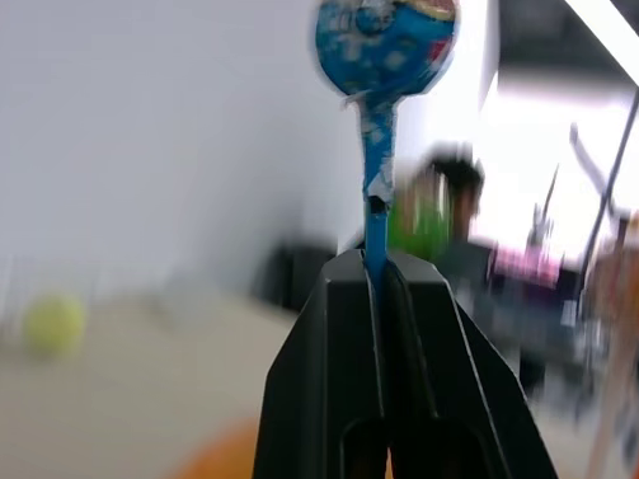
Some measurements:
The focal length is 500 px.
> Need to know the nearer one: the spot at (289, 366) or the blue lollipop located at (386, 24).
the spot at (289, 366)
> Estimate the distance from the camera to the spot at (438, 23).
0.102 meters
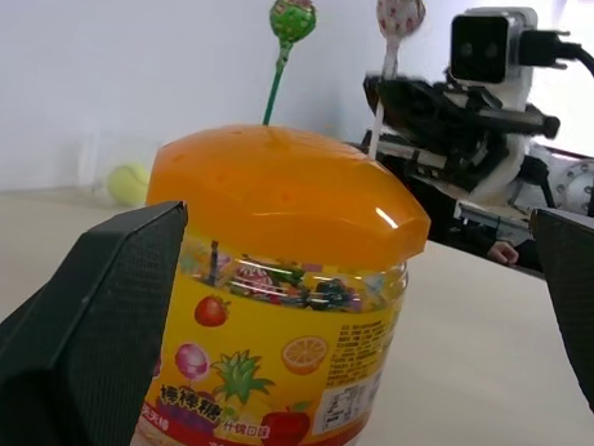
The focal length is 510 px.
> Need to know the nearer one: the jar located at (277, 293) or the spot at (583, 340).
the spot at (583, 340)
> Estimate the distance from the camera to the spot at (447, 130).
0.303 meters
